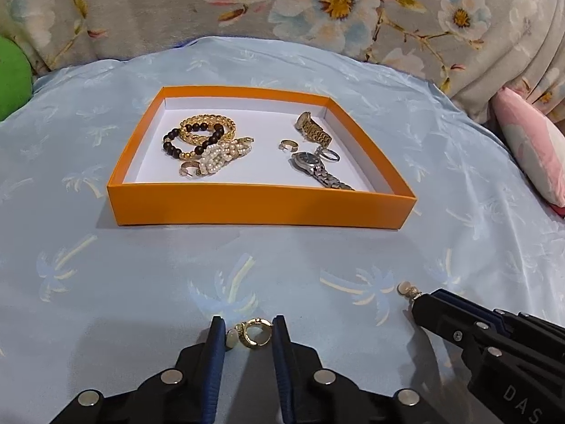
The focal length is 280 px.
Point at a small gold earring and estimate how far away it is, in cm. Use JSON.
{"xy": [257, 335], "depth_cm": 12.9}
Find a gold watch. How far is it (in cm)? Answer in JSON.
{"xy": [313, 128], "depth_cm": 26.7}
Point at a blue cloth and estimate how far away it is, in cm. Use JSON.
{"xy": [67, 275], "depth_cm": 13.9}
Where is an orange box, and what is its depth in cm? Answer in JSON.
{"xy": [261, 209], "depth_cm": 16.9}
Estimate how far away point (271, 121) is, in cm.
29.2
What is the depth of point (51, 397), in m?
0.09
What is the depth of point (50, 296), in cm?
12.8
